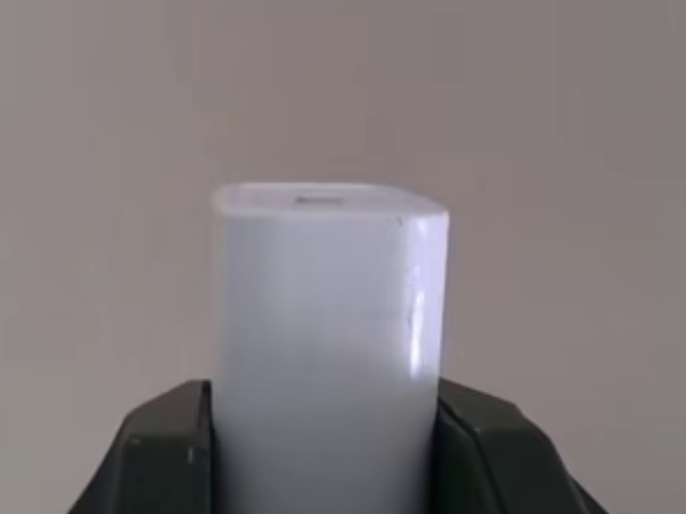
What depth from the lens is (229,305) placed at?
0.081 metres

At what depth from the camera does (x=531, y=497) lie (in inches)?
2.83

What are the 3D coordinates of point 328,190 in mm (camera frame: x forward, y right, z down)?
(88, -2, -6)

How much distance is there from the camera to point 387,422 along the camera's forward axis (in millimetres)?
82

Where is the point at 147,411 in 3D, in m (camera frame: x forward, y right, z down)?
(0.083, -0.019, 0.015)

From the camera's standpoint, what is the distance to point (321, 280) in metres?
0.080

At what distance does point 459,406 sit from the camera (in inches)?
3.34

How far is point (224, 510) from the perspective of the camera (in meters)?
0.081

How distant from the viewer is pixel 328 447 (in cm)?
8.1

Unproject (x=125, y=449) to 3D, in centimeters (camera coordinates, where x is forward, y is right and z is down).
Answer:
(7.4, -1.9, 1.7)

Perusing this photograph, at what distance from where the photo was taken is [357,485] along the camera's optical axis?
8.1 cm

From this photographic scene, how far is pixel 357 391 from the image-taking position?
0.081 meters
